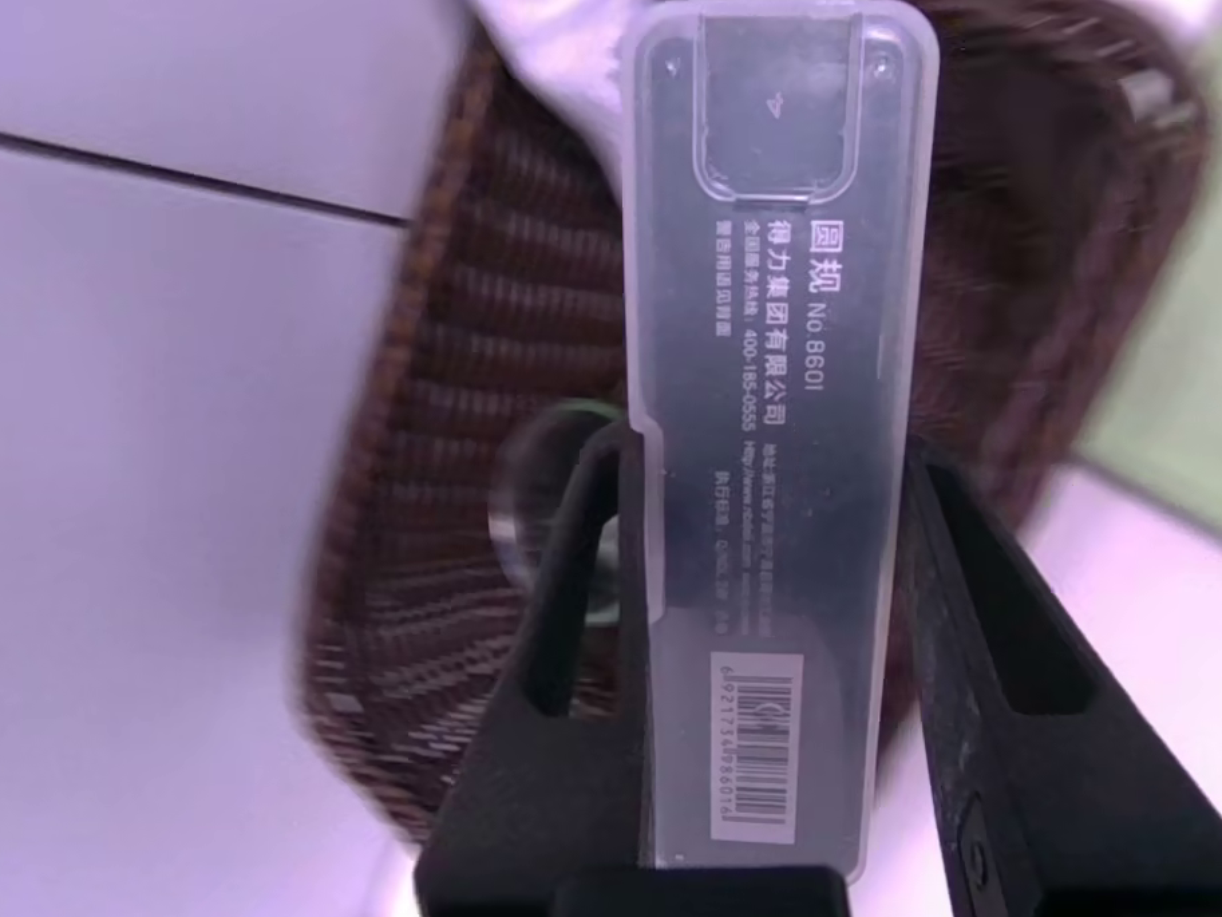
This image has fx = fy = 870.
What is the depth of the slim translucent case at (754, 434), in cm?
14.6
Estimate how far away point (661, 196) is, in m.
0.133
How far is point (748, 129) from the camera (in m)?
0.129
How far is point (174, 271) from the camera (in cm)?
22.4
